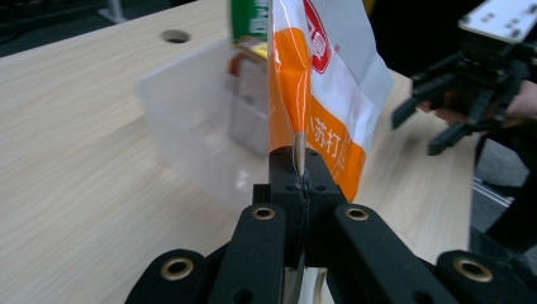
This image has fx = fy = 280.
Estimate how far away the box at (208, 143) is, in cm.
27.8
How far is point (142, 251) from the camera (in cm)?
23.6
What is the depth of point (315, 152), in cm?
11.4
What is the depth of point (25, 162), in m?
0.269
